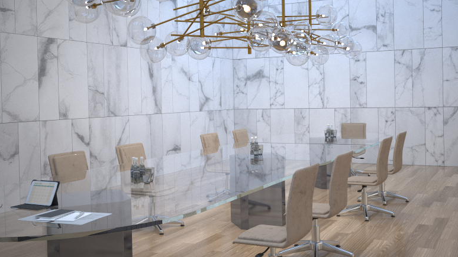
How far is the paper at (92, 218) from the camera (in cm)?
309.4
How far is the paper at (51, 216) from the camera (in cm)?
318.4
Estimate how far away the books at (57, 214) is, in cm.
318.0
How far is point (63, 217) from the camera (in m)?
3.122
